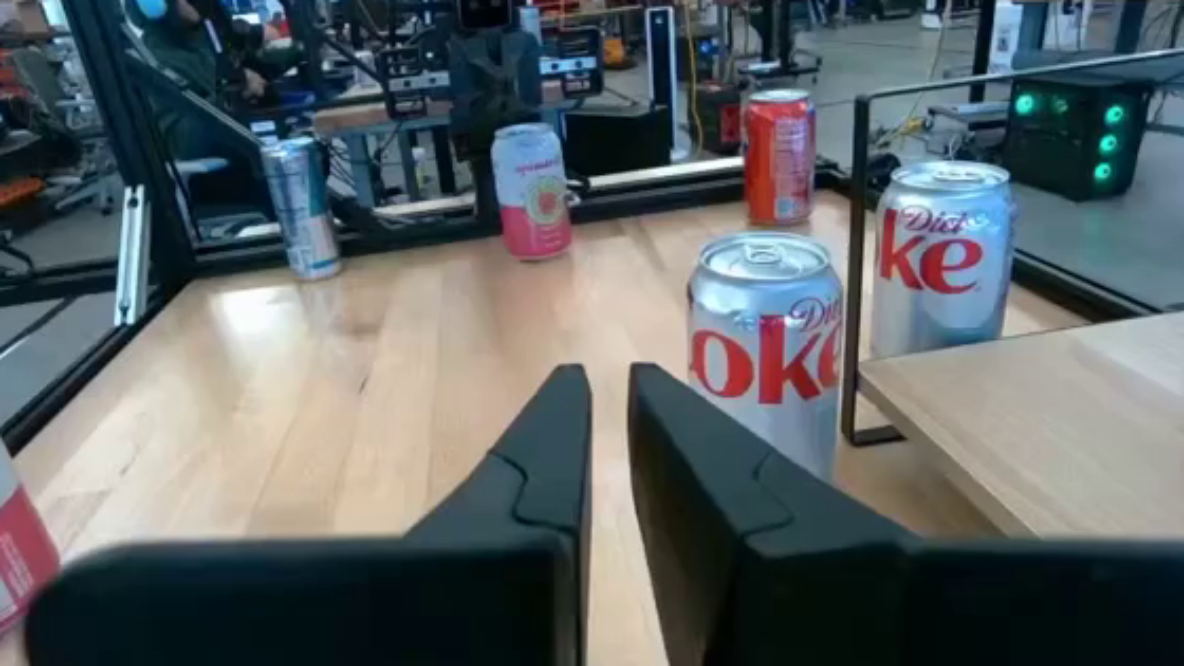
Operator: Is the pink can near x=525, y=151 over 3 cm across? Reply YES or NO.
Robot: YES
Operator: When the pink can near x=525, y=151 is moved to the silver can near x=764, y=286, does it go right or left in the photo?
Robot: right
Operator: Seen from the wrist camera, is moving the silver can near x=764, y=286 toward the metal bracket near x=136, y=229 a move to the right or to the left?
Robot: left
